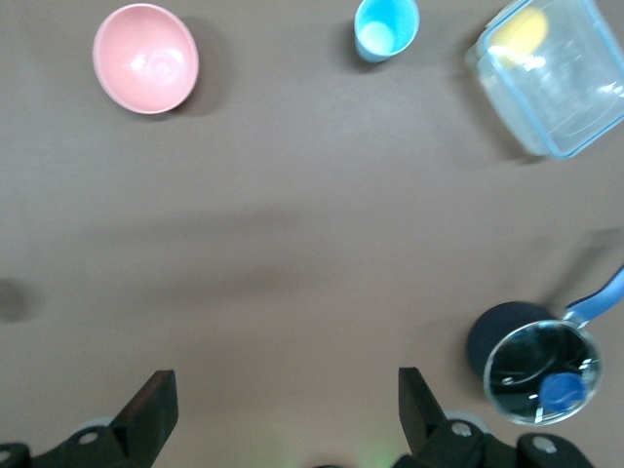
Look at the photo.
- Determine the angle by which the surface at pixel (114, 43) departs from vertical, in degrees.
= 37
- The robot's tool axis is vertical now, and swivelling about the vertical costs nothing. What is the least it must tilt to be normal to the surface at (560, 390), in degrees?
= 3
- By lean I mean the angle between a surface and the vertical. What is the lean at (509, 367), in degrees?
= 75
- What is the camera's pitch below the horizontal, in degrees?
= 78
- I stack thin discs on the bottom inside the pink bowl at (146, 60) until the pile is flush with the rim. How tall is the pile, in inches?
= 1.7
